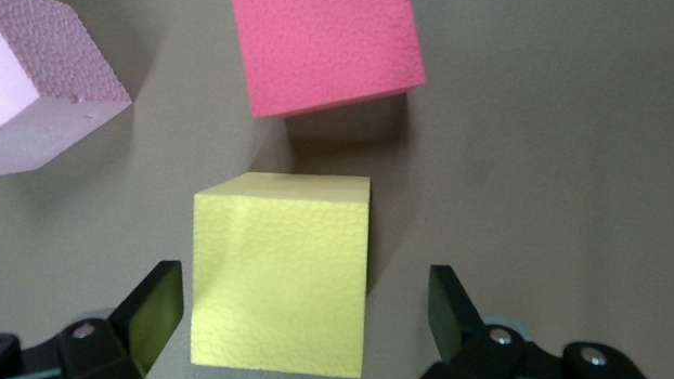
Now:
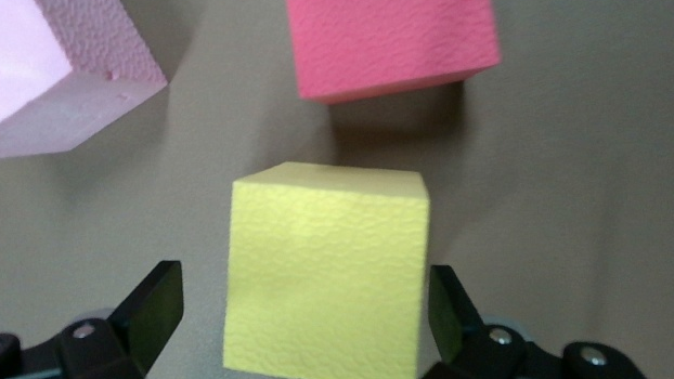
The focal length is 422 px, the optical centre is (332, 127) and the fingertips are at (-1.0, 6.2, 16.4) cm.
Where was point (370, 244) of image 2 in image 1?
[318, 245]
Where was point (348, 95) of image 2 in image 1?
[299, 111]
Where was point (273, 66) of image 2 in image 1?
[231, 84]
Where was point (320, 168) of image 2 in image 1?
[277, 177]
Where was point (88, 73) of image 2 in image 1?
[54, 98]
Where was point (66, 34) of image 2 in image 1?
[32, 62]
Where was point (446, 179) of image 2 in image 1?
[394, 182]
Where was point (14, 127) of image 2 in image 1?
out of view
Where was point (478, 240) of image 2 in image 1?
[424, 237]
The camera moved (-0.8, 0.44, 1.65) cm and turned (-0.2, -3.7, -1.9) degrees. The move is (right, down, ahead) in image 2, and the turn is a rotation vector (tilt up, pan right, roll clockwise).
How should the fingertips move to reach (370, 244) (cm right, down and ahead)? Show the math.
Same point in image 1: (318, 245)
Lens distortion: small
Without the rotation = (318, 245) rotated by (0.2, 3.7, 1.9) degrees = (341, 243)
Parallax in x = 341 - 370 = -29 px
Pixels from centre = 341 - 332 = 9 px
Depth = (focal length * move right - pixels from centre * move ahead) / parallax = (422 * (-0.8) - 9 * 1.65) / (-29) = (-337.6 - 14.85) / (-29) = -352.45 / (-29) = 12.2 cm
Right of the camera = (x - centre x) * depth / focal length = (370 - 332) * 12.2 / 422 = 1.1 cm
Down from the camera = (y - centre y) * depth / focal length = (244 - 127) * 12.2 / 422 = 3.4 cm
Offset = (right, down, depth) - fingertips = (1.1, 3.4, 12.2) - (-1.0, 6.2, 16.4) = (2.1, -2.8, -4.2) cm
Would the fingertips close on that exact spot? no
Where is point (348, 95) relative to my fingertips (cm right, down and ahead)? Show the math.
Same point in image 1: (299, 111)
Lens distortion: small
Without the rotation = (299, 111) rotated by (0.2, 3.7, 1.9) degrees = (327, 109)
Parallax in x = 327 - 348 = -21 px
Pixels from centre = 327 - 332 = -5 px
Depth = (focal length * move right - pixels from centre * move ahead) / parallax = (422 * (-0.8) - (-5) * 1.65) / (-21) = (-337.6 - (-8.25)) / (-21) = -329.35 / (-21) = 15.7 cm
Right of the camera = (x - centre x) * depth / focal length = (348 - 332) * 15.7 / 422 = 0.6 cm
Down from the camera = (y - centre y) * depth / focal length = (95 - 127) * 15.7 / 422 = -1.2 cm
Offset = (right, down, depth) - fingertips = (0.6, -1.2, 15.7) - (-1.0, 6.2, 16.4) = (1.6, -7.4, -0.7) cm
Would the fingertips close on that exact spot? no
